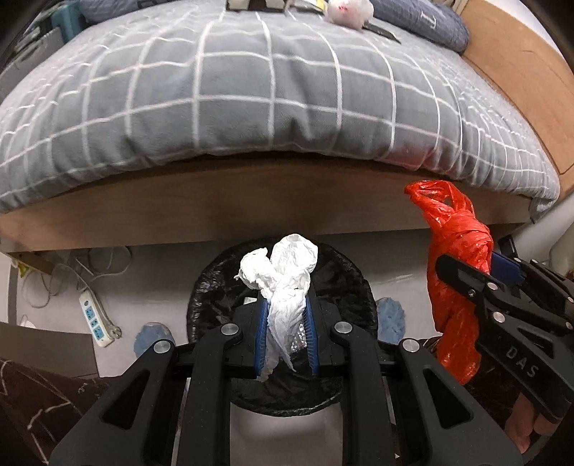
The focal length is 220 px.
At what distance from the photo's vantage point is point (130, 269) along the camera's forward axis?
52.1 centimetres

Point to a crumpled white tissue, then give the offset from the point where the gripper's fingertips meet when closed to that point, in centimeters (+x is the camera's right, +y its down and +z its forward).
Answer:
[283,276], offset (-0.1, -1.4, -2.0)

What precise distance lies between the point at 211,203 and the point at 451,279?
233 mm

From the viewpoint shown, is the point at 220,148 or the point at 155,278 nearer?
the point at 220,148

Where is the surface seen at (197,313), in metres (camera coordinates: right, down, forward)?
(-0.124, 0.111, 0.282)

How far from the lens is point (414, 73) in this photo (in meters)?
0.133

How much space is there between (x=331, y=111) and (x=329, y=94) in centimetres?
1.2

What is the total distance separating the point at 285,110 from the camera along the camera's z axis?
12.6 centimetres

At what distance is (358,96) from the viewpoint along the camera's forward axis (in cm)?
12.7

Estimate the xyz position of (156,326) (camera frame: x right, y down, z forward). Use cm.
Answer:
(-32.2, 22.7, 45.4)

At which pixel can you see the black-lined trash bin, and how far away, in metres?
(215, 283), 0.304 metres

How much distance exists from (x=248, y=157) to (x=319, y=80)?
0.300ft

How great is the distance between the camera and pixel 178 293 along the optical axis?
52.2cm

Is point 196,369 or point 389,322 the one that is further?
point 389,322

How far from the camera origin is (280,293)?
10.0 cm

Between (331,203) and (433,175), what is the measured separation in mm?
134

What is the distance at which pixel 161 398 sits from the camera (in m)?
0.042

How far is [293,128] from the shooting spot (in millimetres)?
135

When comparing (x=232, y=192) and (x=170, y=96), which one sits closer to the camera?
(x=170, y=96)
